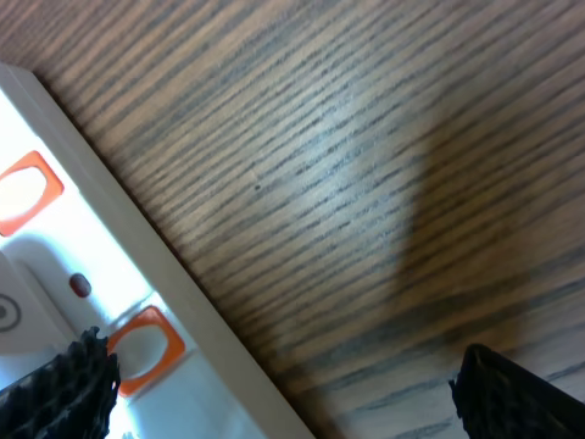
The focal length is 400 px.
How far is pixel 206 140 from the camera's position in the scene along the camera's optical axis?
11.5cm

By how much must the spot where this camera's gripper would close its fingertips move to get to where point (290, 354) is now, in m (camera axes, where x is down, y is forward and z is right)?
(0.006, 0.023, 0.000)

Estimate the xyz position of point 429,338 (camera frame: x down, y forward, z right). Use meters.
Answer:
(0.032, 0.106, 0.037)

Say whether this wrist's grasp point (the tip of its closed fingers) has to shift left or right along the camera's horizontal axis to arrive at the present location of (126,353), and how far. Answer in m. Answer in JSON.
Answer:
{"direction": "left", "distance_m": 0.043}

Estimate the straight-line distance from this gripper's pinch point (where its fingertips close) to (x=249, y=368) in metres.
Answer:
0.023

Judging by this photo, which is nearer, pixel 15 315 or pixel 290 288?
pixel 15 315

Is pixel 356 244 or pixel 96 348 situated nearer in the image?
pixel 96 348

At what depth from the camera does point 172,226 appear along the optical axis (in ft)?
0.399

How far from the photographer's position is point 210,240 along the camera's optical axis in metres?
0.119

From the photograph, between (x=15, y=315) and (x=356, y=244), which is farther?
(x=356, y=244)

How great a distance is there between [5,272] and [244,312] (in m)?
0.061

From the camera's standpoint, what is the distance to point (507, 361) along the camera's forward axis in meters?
0.080

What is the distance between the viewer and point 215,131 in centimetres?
11.4

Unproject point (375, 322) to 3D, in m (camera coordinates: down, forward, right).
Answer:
(0.028, 0.109, 0.023)

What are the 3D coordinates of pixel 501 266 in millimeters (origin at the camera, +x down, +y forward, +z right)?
(12, 99, 53)

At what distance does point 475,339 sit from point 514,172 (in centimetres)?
4.4

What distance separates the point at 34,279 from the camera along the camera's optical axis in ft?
0.335

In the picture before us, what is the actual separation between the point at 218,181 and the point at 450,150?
2.50 inches

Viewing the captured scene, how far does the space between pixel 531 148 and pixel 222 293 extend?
0.092 metres

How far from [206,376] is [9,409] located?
4.7 centimetres

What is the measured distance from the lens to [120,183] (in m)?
0.124

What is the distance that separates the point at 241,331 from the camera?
121mm

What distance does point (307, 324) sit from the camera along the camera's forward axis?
0.115m

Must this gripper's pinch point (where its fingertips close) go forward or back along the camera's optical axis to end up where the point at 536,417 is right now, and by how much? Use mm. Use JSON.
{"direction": "back", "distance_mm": 28}

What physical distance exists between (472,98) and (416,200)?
1.10 inches
